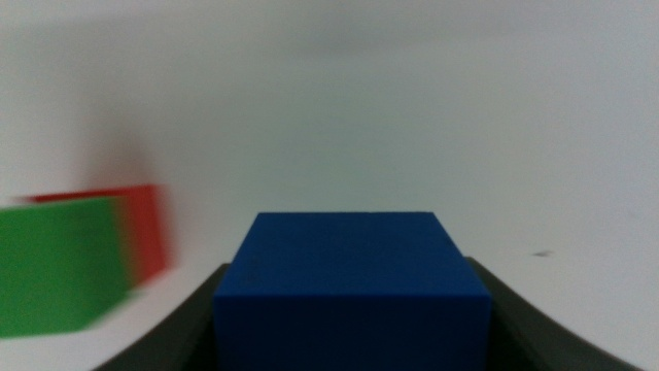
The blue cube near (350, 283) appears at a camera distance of 4.0 inches.
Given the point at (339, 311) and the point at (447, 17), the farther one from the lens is the point at (447, 17).
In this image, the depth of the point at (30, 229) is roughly 6.9 inches.
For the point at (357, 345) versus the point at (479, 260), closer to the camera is the point at (357, 345).
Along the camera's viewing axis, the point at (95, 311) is 7.5 inches out.
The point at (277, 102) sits 10.5 inches from the camera.
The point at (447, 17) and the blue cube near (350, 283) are 8.4 inches apart.
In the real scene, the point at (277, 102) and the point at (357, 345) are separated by 7.5 inches, point to point.
